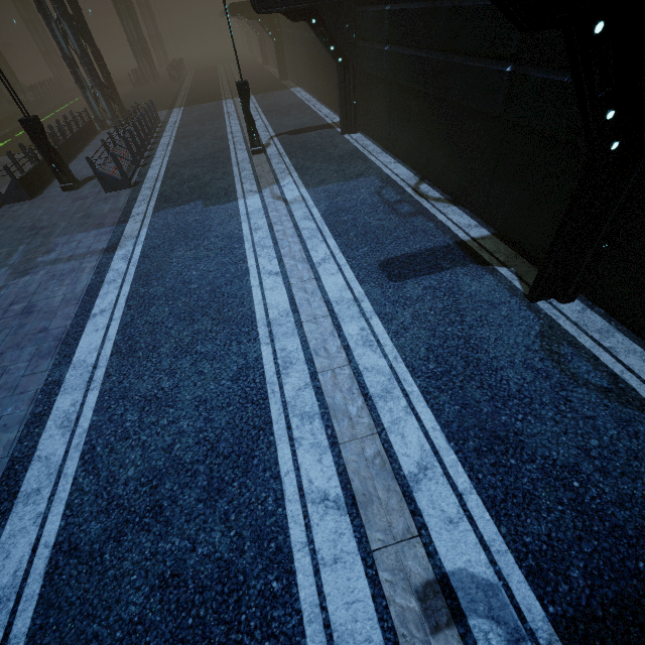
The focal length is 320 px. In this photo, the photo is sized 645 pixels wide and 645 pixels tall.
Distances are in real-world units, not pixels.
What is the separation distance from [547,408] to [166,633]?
5196 millimetres

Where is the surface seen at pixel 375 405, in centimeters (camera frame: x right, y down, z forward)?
(79, 124, 480)

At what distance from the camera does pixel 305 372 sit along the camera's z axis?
5363mm

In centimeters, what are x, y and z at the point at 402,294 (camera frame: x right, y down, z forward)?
(160, -55, 644)

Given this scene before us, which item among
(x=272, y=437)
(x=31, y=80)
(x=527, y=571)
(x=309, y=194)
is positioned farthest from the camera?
(x=31, y=80)

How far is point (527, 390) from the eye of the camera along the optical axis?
4.68 meters

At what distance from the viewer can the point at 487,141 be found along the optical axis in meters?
7.27

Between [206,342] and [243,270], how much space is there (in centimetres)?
226

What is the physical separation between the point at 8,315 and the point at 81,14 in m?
22.1

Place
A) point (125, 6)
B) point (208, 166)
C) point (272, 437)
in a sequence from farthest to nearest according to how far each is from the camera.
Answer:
point (125, 6) > point (208, 166) > point (272, 437)

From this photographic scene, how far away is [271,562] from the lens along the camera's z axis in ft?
11.6

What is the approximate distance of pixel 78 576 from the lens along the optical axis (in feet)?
11.9

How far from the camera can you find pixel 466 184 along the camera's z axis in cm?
836

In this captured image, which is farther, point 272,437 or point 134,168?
point 134,168

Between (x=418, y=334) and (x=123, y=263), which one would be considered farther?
(x=123, y=263)

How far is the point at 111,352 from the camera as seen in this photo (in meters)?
6.14

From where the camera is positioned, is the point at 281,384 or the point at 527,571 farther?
the point at 281,384

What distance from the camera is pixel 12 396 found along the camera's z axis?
561 cm

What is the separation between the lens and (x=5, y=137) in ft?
83.0

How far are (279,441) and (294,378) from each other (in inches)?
42.3

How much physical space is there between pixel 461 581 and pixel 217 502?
286cm

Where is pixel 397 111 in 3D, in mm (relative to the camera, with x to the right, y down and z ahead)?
(2535, -7130, 10891)

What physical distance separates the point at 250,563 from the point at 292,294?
15.1ft
